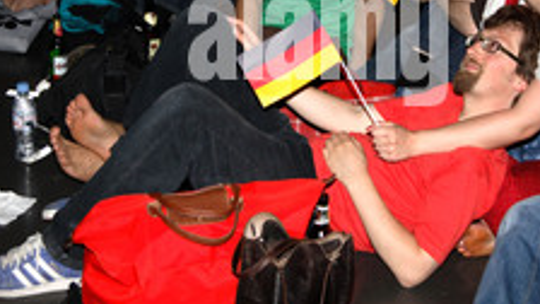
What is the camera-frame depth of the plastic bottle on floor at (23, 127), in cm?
368.9
